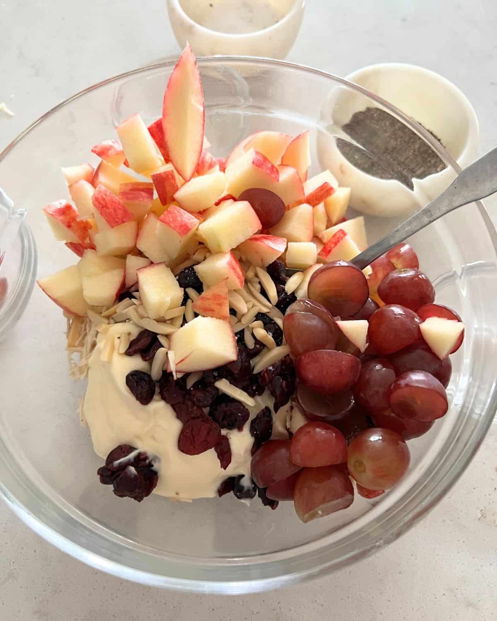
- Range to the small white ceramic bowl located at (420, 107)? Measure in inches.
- 16.5 inches
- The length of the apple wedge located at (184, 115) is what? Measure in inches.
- 2.1 inches
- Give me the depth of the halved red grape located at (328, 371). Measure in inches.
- 12.2 inches
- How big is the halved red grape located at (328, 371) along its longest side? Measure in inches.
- 0.9 inches
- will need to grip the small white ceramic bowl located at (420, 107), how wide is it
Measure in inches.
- 2.9 inches
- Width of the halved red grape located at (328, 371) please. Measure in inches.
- 0.6 inches
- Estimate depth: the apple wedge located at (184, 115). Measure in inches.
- 13.3 inches
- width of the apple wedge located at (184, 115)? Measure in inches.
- 0.7 inches
